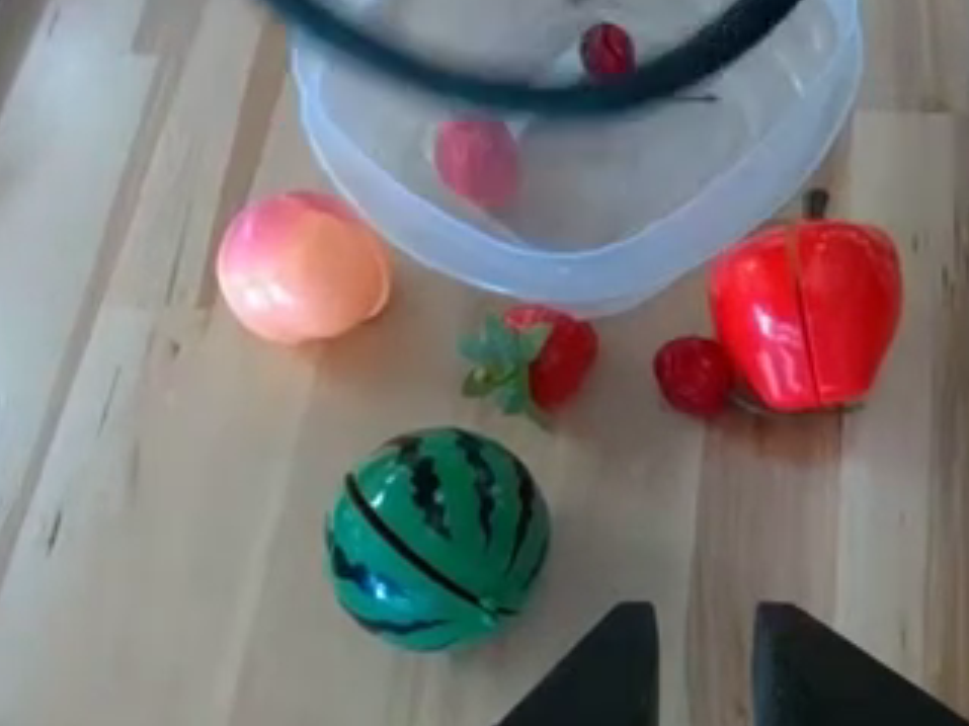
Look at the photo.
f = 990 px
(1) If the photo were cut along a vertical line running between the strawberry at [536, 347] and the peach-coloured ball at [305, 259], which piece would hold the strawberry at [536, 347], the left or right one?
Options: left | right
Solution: right
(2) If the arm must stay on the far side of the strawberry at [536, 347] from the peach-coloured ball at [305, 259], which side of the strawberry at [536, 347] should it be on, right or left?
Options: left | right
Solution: right
